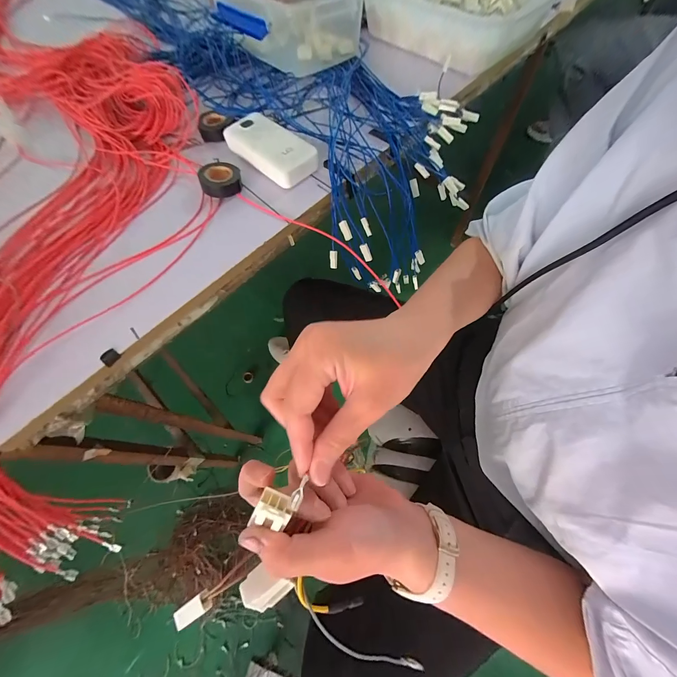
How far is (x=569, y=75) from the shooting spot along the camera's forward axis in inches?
38.82

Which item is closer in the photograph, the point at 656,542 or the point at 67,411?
the point at 656,542

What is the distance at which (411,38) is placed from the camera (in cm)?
51.6

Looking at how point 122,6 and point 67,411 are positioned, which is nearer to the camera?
point 67,411

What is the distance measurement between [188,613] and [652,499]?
0.925 feet

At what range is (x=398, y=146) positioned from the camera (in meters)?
0.44

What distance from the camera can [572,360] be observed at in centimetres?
22.2

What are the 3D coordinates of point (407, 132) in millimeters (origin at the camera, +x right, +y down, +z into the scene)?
(104, -310, 435)

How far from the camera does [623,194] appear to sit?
0.622 ft

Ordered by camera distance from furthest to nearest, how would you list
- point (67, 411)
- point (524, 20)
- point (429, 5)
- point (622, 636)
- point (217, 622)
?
point (217, 622) > point (429, 5) > point (524, 20) > point (67, 411) > point (622, 636)

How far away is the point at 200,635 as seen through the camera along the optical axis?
77.8 cm

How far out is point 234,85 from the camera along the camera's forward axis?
0.49m

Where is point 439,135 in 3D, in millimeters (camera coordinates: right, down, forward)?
(155, -311, 443)

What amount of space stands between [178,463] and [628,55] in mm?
1830

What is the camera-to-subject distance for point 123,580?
1.842 feet

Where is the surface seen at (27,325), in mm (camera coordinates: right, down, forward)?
(-351, -15, 326)

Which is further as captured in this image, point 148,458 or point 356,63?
point 148,458

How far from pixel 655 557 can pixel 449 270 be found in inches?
10.46

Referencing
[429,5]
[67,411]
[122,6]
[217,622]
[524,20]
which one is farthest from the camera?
[217,622]

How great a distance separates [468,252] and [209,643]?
1125 mm

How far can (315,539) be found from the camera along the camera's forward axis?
170 millimetres

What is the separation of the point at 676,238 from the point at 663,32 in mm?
1486

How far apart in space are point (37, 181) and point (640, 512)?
0.77 m
